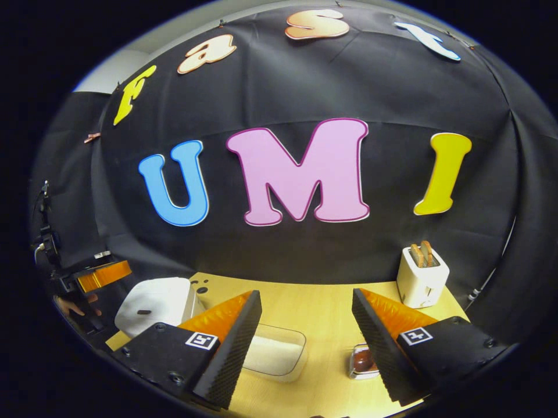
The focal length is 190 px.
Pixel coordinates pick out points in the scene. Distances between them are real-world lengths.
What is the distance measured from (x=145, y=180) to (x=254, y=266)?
21.34 inches

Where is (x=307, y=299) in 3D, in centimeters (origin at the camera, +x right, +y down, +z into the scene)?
(9.5, 36.8, 58.6)

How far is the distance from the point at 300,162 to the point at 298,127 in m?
0.100

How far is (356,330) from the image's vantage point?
388 mm

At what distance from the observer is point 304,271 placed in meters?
0.628

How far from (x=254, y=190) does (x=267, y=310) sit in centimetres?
45.7

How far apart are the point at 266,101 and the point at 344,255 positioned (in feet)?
1.858

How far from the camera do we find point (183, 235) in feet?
2.127

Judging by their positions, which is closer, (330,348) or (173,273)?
(330,348)

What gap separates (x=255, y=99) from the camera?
0.405 m

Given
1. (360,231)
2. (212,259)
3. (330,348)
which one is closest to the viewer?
(330,348)

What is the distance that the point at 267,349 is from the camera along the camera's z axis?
355mm

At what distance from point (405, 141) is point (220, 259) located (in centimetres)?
76.7

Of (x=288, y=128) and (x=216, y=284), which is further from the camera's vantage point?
(x=216, y=284)

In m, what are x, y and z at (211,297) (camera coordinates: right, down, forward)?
(-0.287, 0.407, 0.652)

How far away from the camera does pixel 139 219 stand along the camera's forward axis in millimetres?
594

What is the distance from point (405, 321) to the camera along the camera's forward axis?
0.069m

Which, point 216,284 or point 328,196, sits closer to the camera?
point 328,196

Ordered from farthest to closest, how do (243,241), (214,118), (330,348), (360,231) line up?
(243,241) → (360,231) → (214,118) → (330,348)

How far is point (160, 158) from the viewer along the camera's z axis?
0.509m

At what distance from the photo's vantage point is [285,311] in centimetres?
53.9

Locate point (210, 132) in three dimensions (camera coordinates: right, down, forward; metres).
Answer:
(-0.198, -0.242, 0.458)

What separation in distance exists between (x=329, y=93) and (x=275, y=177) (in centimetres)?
28.6
